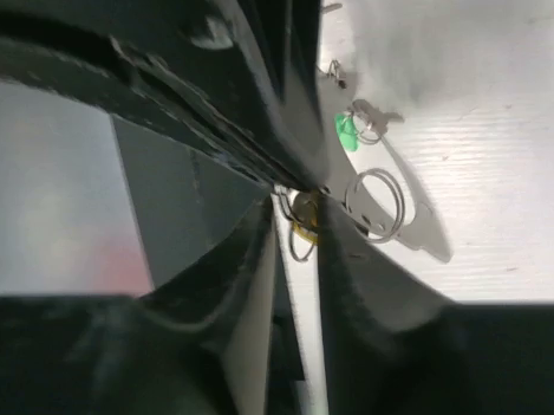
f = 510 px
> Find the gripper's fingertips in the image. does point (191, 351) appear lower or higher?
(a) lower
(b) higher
(a)
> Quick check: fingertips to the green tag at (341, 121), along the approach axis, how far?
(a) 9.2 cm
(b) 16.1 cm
(b)
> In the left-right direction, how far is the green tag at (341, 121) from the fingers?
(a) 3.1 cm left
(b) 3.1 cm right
(b)
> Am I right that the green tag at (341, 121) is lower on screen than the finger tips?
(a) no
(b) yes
(a)
